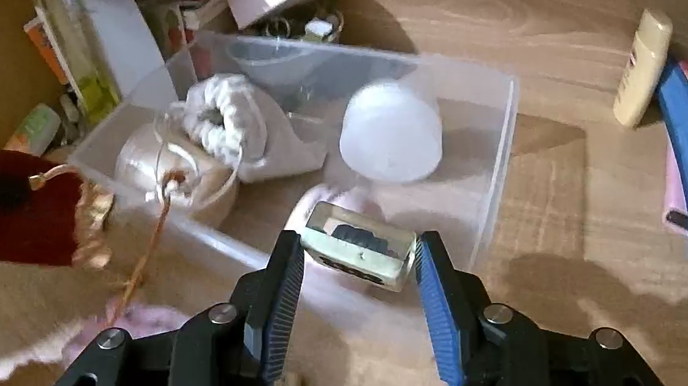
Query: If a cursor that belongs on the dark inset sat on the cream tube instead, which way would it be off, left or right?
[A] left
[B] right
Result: [B]
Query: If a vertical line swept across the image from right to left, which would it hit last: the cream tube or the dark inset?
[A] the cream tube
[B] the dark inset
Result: [B]
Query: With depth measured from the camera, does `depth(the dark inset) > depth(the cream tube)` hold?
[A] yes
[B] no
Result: [B]
